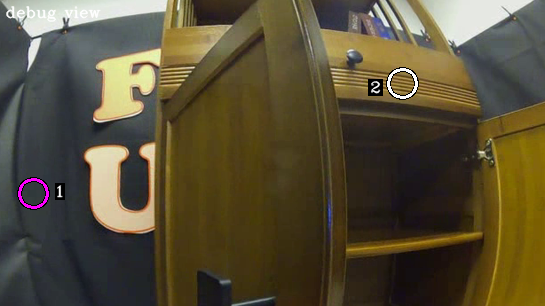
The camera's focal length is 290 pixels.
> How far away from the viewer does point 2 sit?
about 42.3 centimeters
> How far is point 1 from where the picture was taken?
about 67.5 centimeters
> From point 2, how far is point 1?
about 105.2 centimeters
